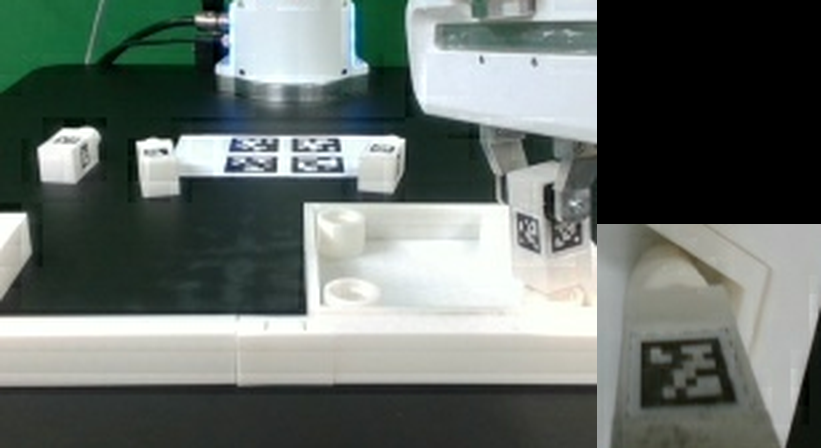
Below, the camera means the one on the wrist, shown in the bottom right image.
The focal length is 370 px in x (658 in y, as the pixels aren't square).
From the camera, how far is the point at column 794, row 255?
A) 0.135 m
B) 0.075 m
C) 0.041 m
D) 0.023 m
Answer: A) 0.135 m
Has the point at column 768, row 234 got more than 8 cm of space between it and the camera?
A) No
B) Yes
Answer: B) Yes
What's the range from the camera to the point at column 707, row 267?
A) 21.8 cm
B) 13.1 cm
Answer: B) 13.1 cm
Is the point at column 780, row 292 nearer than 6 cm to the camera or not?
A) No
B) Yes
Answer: A) No
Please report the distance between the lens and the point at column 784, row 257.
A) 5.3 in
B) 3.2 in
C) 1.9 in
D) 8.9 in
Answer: A) 5.3 in
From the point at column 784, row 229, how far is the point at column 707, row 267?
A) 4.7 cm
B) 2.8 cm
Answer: B) 2.8 cm
